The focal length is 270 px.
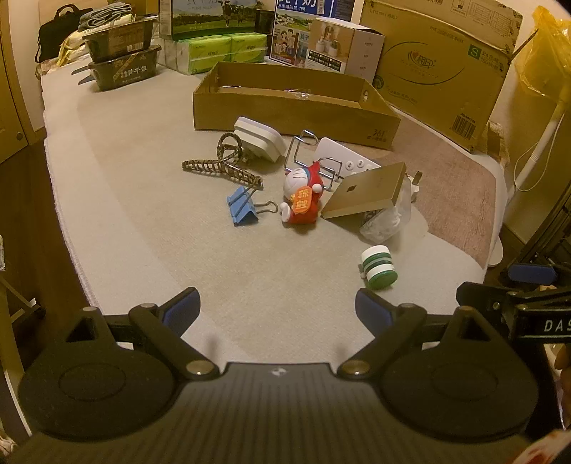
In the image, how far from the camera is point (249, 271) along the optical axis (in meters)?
0.241

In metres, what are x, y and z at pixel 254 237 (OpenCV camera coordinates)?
(-0.024, 0.011, 0.269)

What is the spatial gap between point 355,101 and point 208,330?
571mm

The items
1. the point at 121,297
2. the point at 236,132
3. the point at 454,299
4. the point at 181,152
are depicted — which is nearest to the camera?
the point at 121,297

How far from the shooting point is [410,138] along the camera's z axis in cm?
48.3

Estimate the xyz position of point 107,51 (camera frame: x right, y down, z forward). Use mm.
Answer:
(-416, -426, 441)

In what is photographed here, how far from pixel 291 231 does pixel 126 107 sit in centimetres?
44.1

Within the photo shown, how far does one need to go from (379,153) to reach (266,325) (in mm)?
344

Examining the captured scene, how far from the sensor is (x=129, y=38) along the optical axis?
0.455m

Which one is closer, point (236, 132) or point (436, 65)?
point (236, 132)

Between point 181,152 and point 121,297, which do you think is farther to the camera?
point 181,152

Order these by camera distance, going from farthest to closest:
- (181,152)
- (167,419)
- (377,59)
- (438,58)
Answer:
1. (377,59)
2. (438,58)
3. (181,152)
4. (167,419)

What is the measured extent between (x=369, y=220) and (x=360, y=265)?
49mm

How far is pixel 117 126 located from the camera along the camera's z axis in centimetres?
39.1

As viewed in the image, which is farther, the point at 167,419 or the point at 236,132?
the point at 236,132

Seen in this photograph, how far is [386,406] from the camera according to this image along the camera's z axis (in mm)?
45

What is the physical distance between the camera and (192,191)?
0.986 feet

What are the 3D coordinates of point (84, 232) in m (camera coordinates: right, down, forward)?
(-0.219, 0.007, 0.242)

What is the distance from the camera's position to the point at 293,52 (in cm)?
67.5

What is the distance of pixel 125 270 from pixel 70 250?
8.3cm

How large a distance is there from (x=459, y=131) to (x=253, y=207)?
546 millimetres

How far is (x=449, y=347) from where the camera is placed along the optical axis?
0.193ft

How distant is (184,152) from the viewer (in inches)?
13.80
